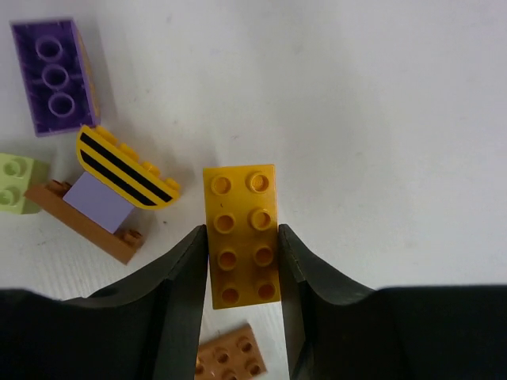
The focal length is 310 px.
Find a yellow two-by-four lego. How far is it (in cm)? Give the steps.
Pixel: (240, 214)
Edge pixels: (238, 165), (246, 306)
Span in pixels = sqrt((246 - 238)^2 + (306 - 165)^2) = 141 px
True span: about 6.1 cm
Distance from the camera = focal length * true span / span in pixels = 310 * 6.1 / 141 = 13.4 cm
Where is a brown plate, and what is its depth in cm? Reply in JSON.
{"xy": [79, 214], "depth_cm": 16.3}
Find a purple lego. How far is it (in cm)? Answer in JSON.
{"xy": [55, 75], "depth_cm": 17.6}
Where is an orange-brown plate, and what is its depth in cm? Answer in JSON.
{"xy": [230, 356], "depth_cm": 19.9}
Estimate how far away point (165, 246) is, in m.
0.20
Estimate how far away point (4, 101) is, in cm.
18.5
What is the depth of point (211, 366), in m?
0.20
